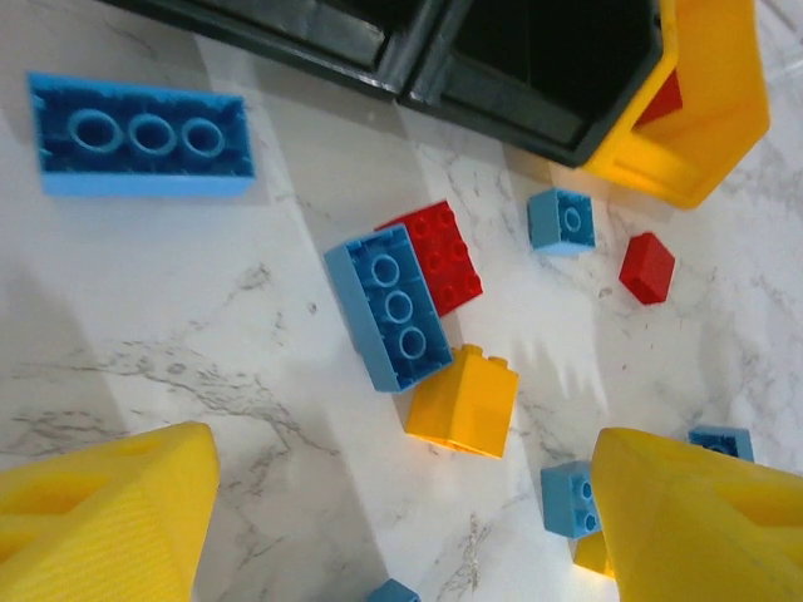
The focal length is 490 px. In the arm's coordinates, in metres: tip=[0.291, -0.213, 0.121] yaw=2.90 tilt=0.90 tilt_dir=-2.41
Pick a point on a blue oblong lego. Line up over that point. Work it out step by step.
Blue oblong lego: pixel (374, 270)
Spot straight below the gripper: (239, 420)
Gap right in the picture ~ 0.048 m
Gap up in the picture ~ 0.061 m
Picture right, in the arm's axes = (cos(yaw), sin(yaw)) = (cos(2.90), sin(2.90)) = (-0.971, 0.239)
Picture up, in the arm's axes = (-sin(yaw), cos(yaw)) = (-0.239, -0.971)
Move = gap right * picture right + gap up * picture up = 0.048 * (-0.971, 0.239) + 0.061 * (-0.239, -0.971) = (-0.061, -0.048) m
Target = tip + move = (0.291, -0.213) + (-0.061, -0.048) = (0.230, -0.261) m
Distance to move = sqrt((-0.061)**2 + (-0.048)**2) = 0.078 m
Already lined up (within 0.02 m)? 0.078 >= 0.02, so no
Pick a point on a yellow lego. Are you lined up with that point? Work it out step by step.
Yellow lego: pixel (461, 410)
Spot straight below the gripper: (239, 420)
Gap right in the picture ~ 0.079 m
Gap up in the picture ~ 0.004 m
Picture right, in the arm's axes = (cos(yaw), sin(yaw)) = (cos(2.90), sin(2.90)) = (-0.971, 0.239)
Picture up, in the arm's axes = (-sin(yaw), cos(yaw)) = (-0.239, -0.971)
Move = gap right * picture right + gap up * picture up = 0.079 * (-0.971, 0.239) + 0.004 * (-0.239, -0.971) = (-0.078, 0.015) m
Target = tip + move = (0.291, -0.213) + (-0.078, 0.015) = (0.213, -0.198) m
Distance to move = sqrt((-0.078)**2 + 0.015**2) = 0.079 m
Lined up (within 0.02 m)? 0.079 >= 0.02, so no
